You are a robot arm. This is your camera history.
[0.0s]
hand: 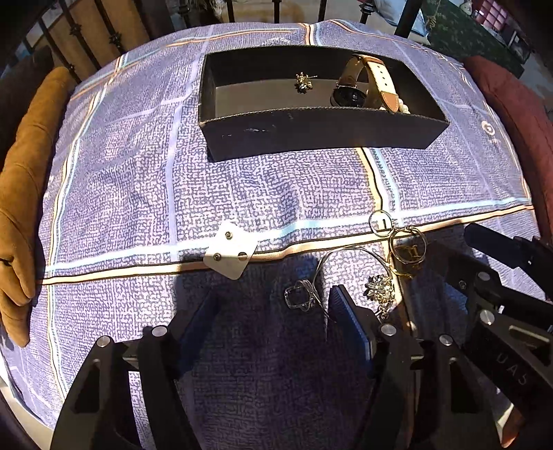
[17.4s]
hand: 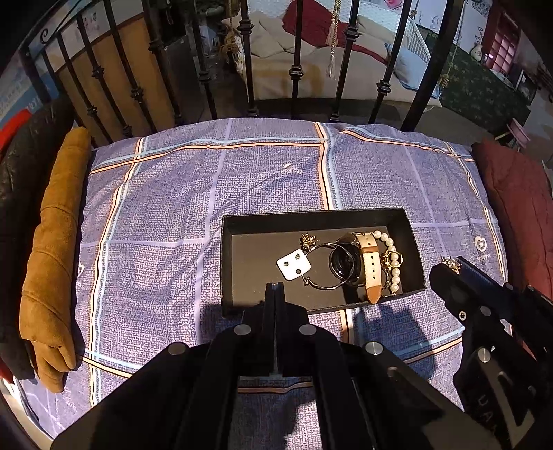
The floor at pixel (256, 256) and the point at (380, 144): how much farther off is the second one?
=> 7.4 centimeters.
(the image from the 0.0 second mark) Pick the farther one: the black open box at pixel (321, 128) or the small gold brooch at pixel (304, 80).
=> The small gold brooch.
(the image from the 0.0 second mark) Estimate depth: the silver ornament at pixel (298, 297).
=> 11.9 centimeters.
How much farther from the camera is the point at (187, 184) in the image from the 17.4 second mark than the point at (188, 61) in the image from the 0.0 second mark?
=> 8.2 centimeters.
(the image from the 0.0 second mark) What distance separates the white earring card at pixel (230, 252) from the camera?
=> 12.5 centimeters.
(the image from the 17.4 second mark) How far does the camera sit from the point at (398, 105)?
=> 81.4 centimeters.
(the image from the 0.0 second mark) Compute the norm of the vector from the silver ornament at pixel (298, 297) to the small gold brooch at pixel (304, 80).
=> 18.5 centimeters.
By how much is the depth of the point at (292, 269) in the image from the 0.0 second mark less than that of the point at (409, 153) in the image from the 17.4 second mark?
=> 16.9 centimeters.
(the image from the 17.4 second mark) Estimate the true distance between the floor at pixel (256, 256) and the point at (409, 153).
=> 30.5 centimeters.
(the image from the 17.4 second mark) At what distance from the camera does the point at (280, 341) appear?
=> 7.6 centimeters.
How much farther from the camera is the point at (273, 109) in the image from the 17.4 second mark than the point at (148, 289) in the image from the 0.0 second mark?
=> 94.5 centimeters.
